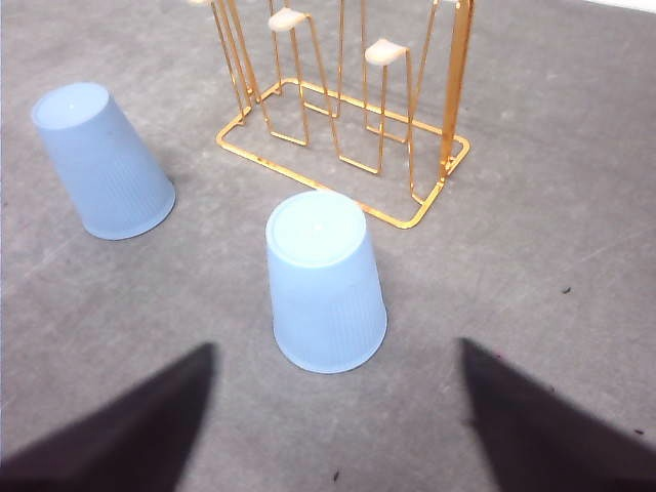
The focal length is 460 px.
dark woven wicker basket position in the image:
no dark woven wicker basket in view
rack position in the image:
(x=457, y=82)
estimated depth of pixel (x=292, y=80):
20.8 in
